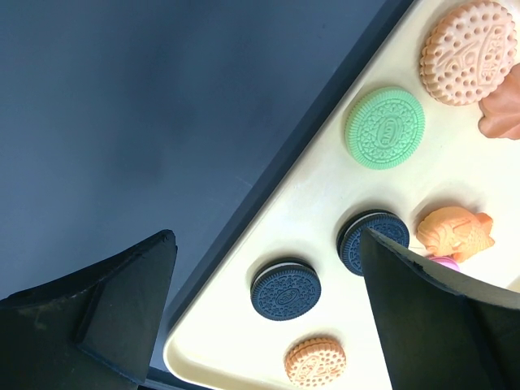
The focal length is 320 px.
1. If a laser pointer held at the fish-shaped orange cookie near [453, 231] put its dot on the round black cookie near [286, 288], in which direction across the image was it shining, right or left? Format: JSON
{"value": "left"}
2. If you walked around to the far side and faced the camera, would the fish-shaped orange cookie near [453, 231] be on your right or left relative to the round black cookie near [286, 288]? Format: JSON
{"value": "left"}
